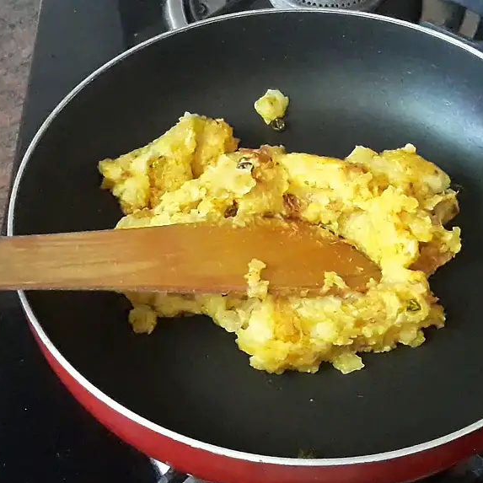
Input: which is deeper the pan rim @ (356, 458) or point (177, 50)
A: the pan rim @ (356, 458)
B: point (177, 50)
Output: B
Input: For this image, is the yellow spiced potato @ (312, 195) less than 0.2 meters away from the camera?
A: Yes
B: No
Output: B
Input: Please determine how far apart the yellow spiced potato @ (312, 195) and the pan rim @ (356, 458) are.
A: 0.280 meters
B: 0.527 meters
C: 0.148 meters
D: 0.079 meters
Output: C
